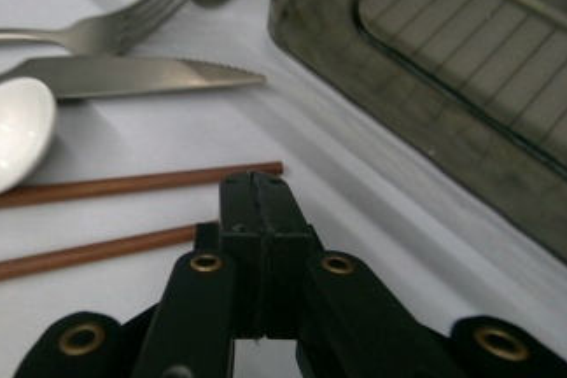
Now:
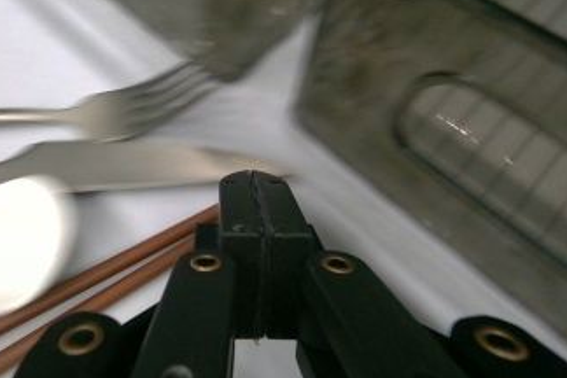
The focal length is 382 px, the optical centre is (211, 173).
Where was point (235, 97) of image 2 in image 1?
[216, 20]
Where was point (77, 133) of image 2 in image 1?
[68, 50]
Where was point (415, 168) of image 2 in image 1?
[379, 61]
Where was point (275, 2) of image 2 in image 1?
out of view
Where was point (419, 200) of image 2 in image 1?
[384, 98]
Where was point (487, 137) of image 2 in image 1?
[455, 51]
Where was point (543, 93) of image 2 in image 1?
[510, 13]
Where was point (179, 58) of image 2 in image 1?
out of view
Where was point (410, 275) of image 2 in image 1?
[377, 172]
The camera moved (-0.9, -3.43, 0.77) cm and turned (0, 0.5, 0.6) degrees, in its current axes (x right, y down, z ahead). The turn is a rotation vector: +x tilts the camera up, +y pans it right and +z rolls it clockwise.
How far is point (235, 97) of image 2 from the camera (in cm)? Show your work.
Same point in image 1: (216, 20)
Lens distortion: small
Corrected for the turn = (216, 20) rotated by (0, -0.5, -0.6) degrees = (211, 20)
Parallax in y = 20 - 97 = -77 px
Pixels from centre = 20 - 173 = -153 px
Depth = (focal length * move down - pixels from centre * move ahead) / parallax = (382 * (-3.43) - (-153) * 0.77) / (-77) = (-1310.26 - (-117.81)) / (-77) = -1192.45 / (-77) = 15.5 cm
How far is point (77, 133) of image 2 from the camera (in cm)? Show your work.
Same point in image 1: (68, 50)
Lens distortion: small
Corrected for the turn = (68, 50) rotated by (0, -0.5, -0.6) degrees = (63, 51)
Parallax in y = 51 - 133 = -82 px
Pixels from centre = 51 - 173 = -122 px
Depth = (focal length * move down - pixels from centre * move ahead) / parallax = (382 * (-3.43) - (-122) * 0.77) / (-82) = (-1310.26 - (-93.94)) / (-82) = -1216.32 / (-82) = 14.8 cm
